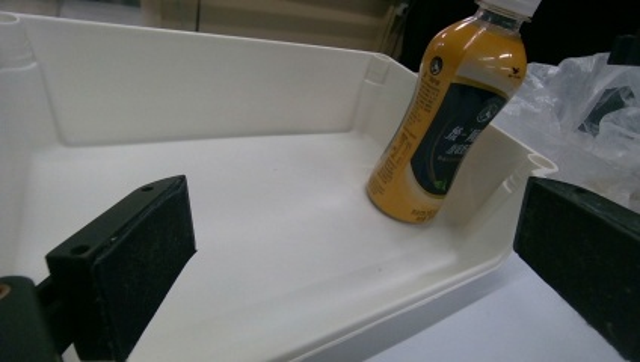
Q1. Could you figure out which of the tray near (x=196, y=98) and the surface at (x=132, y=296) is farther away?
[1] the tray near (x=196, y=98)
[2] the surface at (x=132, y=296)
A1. 1

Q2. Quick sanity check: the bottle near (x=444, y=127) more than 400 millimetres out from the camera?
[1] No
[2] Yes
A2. 1

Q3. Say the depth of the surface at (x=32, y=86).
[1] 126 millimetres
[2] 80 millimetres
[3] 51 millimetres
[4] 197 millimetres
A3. 4

